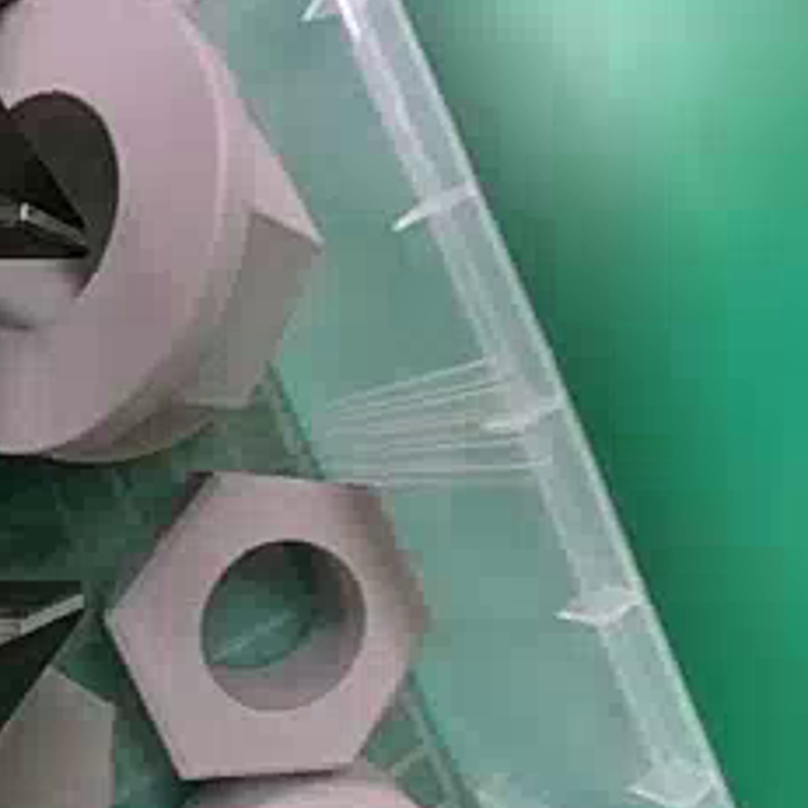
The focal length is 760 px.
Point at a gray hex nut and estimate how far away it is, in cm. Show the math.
Pixel: (281, 718)
Opposite edges: (205, 484), (341, 768)
Apparent span = sqrt((341 - 205)^2 + (768 - 484)^2) = 315 px
Actual span ≈ 9.4 cm
Distance from the camera = focal length * actual span / apparent span = 760 * 9.4 / 315 = 22.7 cm
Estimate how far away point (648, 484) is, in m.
0.355
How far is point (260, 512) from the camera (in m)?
0.222
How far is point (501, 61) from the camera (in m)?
0.358
